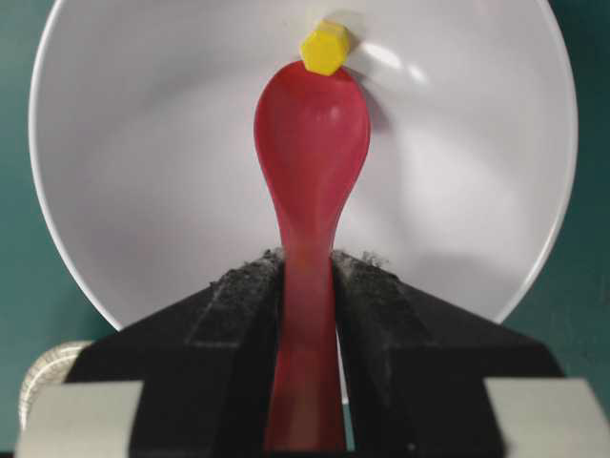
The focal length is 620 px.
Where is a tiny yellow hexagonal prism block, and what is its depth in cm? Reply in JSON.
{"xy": [326, 48], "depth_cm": 20.2}
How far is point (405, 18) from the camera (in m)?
0.201
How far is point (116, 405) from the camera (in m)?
0.077
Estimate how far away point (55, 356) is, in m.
0.252
